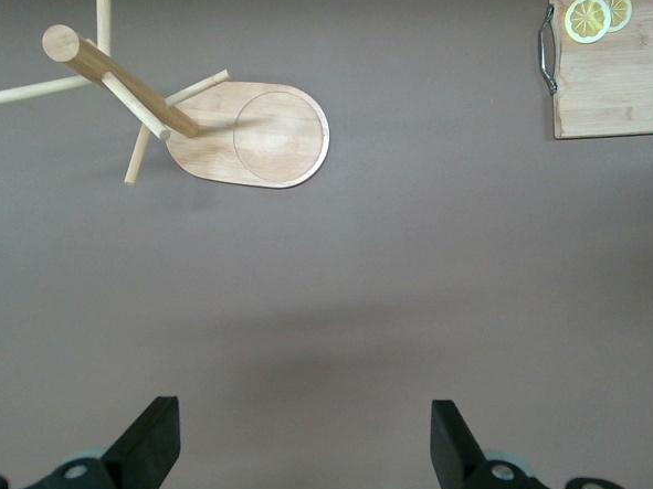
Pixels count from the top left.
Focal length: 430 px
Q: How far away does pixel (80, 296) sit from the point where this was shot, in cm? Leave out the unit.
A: 59.1
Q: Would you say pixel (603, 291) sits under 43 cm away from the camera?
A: No.
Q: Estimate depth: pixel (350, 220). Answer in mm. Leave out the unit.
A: 590
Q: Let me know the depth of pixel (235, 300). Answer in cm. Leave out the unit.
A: 59.4
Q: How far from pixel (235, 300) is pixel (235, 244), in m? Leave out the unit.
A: 0.078
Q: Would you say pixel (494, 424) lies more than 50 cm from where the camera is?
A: Yes.
